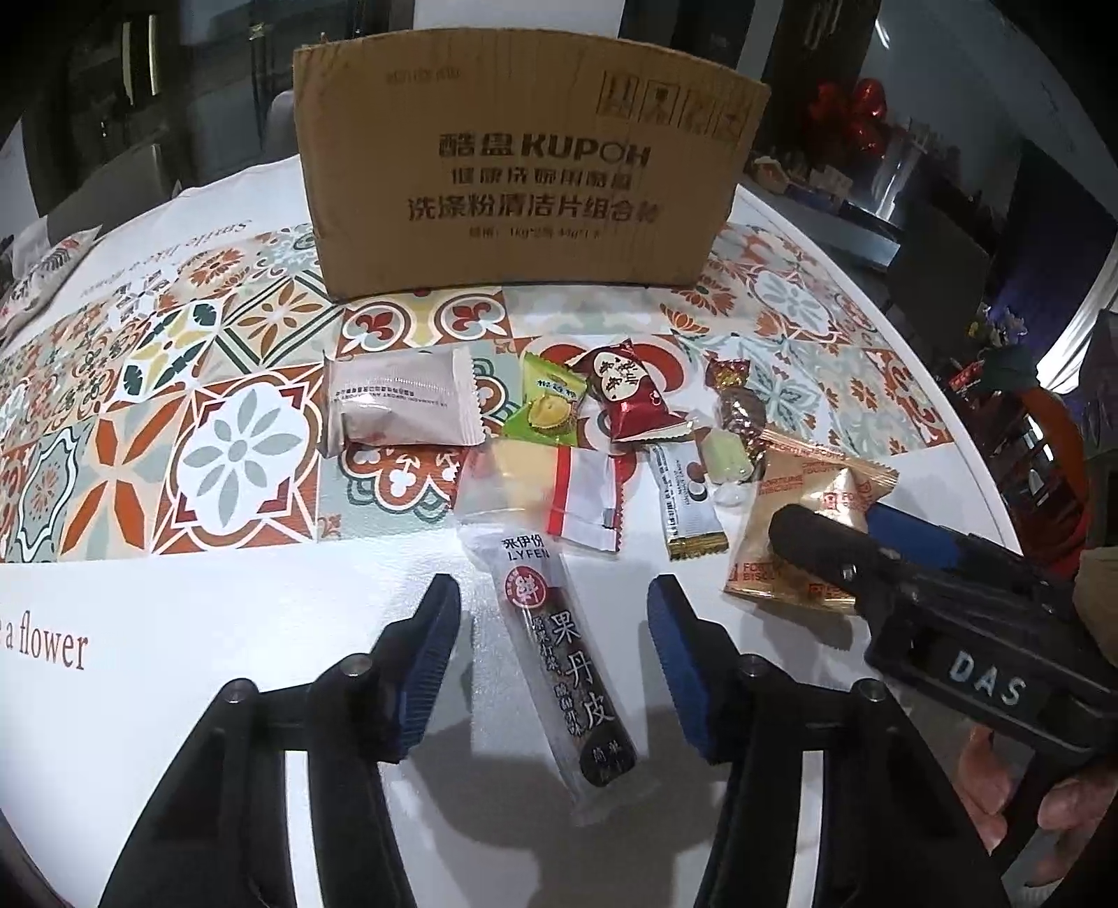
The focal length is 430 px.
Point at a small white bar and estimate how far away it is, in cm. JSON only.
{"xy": [687, 506], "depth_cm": 16.2}
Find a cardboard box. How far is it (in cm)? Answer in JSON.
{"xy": [516, 181], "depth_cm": 17.1}
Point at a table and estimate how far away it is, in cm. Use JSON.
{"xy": [244, 628], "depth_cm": 11.8}
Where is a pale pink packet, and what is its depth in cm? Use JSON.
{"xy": [402, 406], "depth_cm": 14.8}
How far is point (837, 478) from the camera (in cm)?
13.8
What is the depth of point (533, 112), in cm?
14.0
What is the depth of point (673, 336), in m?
0.23
